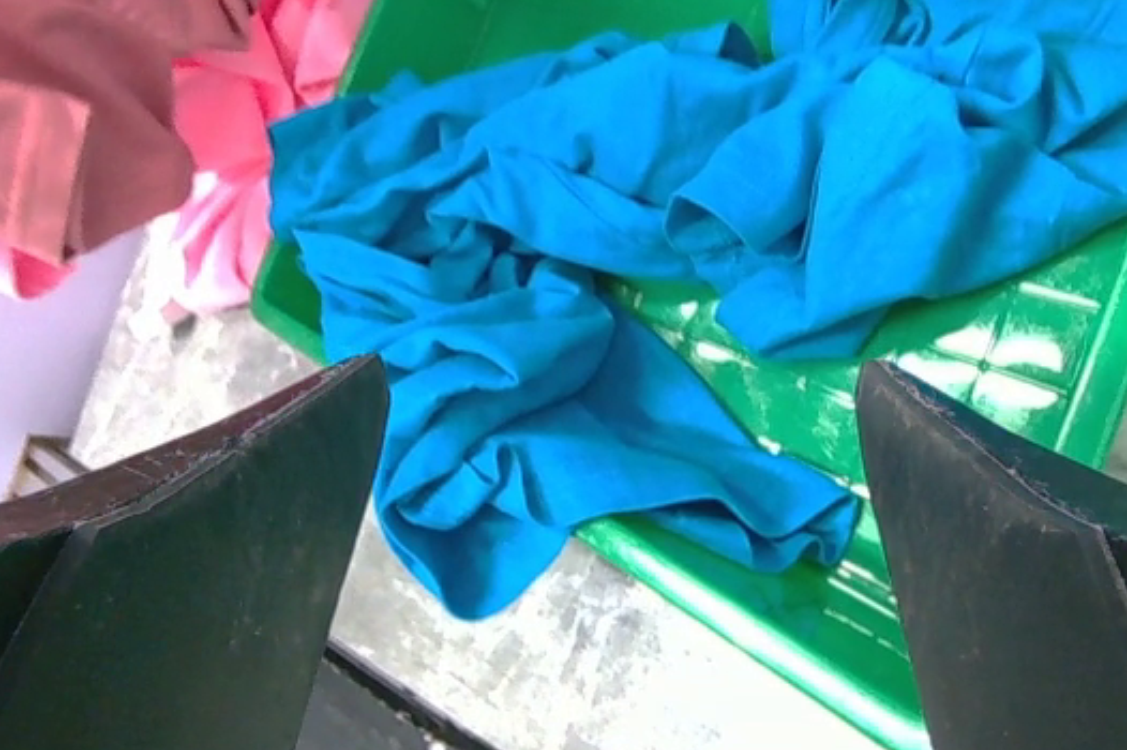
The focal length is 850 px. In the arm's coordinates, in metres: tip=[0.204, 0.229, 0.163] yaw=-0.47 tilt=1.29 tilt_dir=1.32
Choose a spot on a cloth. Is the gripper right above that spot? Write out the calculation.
Cloth: pixel (952, 118)
Where the gripper would land: (922, 468)
Gap right in the picture ≈ 0.035 m
Gap up in the picture ≈ 0.091 m
Picture right, in the arm's axes = (cos(yaw), sin(yaw)) = (cos(-0.47), sin(-0.47)) = (0.892, -0.453)
Picture up, in the arm's axes = (-sin(yaw), cos(yaw)) = (0.453, 0.892)
Move = gap right * picture right + gap up * picture up = 0.035 * (0.892, -0.453) + 0.091 * (0.453, 0.892) = (0.072, 0.065) m
New position = tip + move = (0.204, 0.229) + (0.072, 0.065) = (0.276, 0.294) m
Distance to move = sqrt(0.072^2 + 0.065^2) = 0.097 m
Lined up (within 0.02 m)? 0.097 >= 0.02, so no
